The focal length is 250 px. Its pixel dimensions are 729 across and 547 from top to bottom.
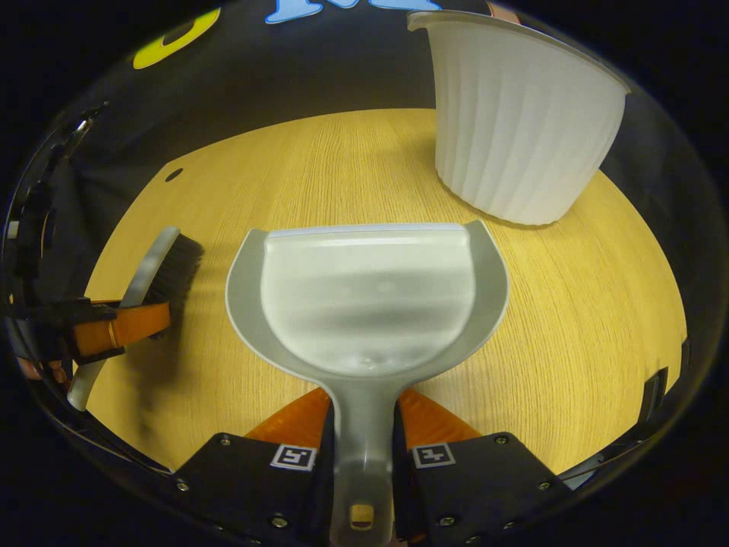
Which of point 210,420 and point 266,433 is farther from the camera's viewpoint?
point 210,420

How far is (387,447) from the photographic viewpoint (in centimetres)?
8.2

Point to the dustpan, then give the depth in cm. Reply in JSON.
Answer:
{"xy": [367, 296], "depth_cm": 16.9}

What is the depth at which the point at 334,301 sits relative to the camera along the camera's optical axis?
168 mm

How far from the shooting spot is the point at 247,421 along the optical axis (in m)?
0.15

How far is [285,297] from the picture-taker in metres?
0.17

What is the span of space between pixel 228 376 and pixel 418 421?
0.17m

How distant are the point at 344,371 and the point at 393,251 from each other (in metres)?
0.10

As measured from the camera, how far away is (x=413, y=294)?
0.17 metres

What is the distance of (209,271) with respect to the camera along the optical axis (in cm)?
23.5

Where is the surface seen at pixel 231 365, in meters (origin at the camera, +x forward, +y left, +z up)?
(0.179, 0.119, -0.093)

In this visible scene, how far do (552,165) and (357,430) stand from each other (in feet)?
0.85

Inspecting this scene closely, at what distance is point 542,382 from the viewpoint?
0.483 ft

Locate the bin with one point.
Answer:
(519,121)

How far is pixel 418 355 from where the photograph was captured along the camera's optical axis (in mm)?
147

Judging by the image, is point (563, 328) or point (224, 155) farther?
point (224, 155)

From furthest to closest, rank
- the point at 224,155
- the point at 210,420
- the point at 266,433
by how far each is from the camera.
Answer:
the point at 224,155 > the point at 210,420 > the point at 266,433

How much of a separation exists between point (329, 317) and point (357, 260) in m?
0.05

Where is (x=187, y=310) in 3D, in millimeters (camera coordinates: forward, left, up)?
(211, 192, -44)
